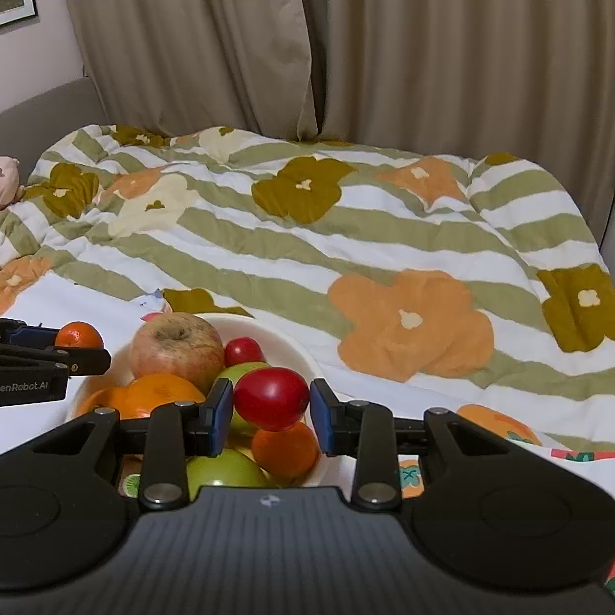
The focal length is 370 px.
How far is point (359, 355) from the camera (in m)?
0.513
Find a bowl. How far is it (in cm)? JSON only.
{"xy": [280, 349], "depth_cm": 28.1}
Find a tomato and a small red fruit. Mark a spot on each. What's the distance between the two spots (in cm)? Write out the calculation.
Tomato: at (272, 396), depth ≈ 13.6 cm
Small red fruit: at (242, 349), depth ≈ 27.5 cm
Offset across the image ≈ 2.1 cm
Depth offset = 27.5 − 13.6 = 13.9 cm
Distance = √(offset across the image² + depth offset²) = √(2.1² + 13.9²) = 14.1 cm
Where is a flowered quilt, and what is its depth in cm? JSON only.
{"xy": [451, 276], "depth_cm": 58.4}
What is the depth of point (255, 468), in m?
0.193
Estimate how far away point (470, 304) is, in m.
0.530
